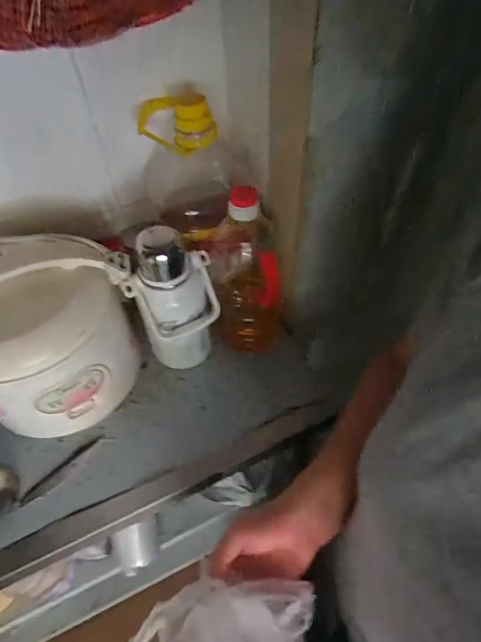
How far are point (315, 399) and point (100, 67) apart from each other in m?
0.538

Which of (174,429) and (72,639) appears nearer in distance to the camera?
(174,429)

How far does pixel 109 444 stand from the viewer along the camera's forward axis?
0.580m

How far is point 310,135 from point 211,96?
343 millimetres

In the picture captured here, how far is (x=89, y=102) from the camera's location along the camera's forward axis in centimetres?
54.6

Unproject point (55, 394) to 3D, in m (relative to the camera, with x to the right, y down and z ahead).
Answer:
(-0.227, 0.090, 0.486)

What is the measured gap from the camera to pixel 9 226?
1.932 ft

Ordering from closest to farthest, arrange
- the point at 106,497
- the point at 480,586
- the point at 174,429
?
1. the point at 480,586
2. the point at 106,497
3. the point at 174,429

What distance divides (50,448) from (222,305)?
0.326 meters

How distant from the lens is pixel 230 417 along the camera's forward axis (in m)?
0.600

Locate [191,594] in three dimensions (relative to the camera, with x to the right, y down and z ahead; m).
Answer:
(-0.047, 0.262, 0.380)

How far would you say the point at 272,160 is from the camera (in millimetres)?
579

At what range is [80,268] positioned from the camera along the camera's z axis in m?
0.504

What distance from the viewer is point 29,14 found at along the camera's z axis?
343mm

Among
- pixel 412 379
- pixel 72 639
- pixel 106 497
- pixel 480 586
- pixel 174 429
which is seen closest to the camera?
pixel 480 586

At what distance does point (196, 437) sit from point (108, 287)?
0.817 feet

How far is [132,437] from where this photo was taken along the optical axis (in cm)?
58.6

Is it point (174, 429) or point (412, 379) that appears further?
point (174, 429)

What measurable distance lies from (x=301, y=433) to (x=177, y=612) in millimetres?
279

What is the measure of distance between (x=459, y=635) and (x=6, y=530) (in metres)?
0.541

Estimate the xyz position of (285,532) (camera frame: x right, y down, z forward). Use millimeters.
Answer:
(44, 206, 388)

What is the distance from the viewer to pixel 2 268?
0.512 meters
